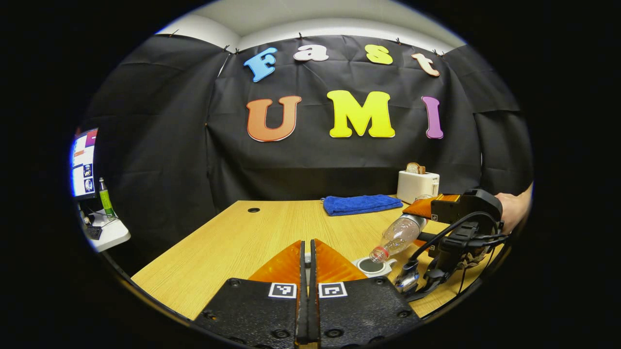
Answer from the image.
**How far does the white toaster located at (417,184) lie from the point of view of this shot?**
Approximately 0.525 m.

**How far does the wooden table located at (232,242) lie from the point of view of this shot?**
Approximately 0.340 m.

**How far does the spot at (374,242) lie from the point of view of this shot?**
Approximately 0.339 m.

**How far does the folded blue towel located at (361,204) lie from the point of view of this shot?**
Approximately 0.580 m.

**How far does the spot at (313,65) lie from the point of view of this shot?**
Approximately 0.685 m.

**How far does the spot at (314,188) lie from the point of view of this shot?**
Approximately 0.744 m.

